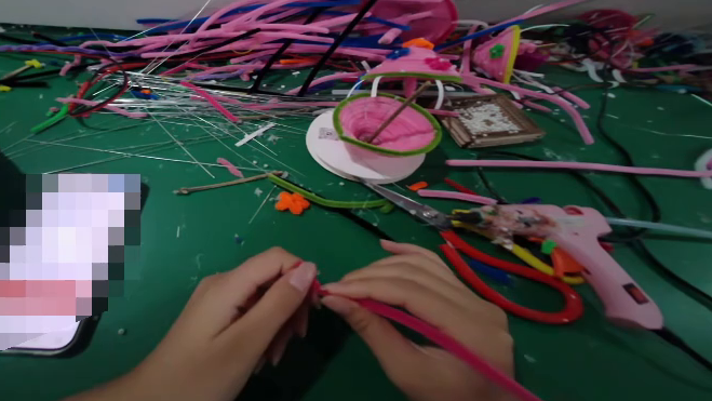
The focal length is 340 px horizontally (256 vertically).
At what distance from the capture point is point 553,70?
0.561 m

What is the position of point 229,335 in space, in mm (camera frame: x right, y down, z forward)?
(-61, 83, 174)

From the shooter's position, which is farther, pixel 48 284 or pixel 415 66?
pixel 415 66

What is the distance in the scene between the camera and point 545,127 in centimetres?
46.7

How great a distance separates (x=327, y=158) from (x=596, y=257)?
221 millimetres

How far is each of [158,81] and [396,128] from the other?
0.912 feet

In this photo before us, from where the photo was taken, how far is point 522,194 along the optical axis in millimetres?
383

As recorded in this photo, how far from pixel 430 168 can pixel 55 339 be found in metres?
0.346

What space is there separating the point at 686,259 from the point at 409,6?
43.3 cm

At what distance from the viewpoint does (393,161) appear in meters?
0.342

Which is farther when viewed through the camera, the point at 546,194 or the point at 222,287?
the point at 546,194

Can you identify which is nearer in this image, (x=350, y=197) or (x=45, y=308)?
(x=45, y=308)

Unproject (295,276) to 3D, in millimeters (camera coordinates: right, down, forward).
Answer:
(-35, 54, 203)

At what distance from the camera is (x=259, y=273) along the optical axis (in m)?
0.197

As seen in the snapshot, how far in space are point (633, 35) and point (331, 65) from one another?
19.54 inches

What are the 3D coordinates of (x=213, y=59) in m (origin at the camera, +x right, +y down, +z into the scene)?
(-0.169, -0.227, 0.353)

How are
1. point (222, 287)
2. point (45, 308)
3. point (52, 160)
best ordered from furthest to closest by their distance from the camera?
point (52, 160)
point (45, 308)
point (222, 287)

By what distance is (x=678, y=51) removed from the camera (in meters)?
0.654

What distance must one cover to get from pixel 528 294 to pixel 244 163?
10.23 inches

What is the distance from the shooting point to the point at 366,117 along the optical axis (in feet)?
1.138

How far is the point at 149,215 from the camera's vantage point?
261 millimetres

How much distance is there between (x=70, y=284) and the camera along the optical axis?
219 millimetres

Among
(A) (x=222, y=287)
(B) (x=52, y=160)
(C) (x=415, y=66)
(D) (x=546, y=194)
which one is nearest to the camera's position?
(A) (x=222, y=287)
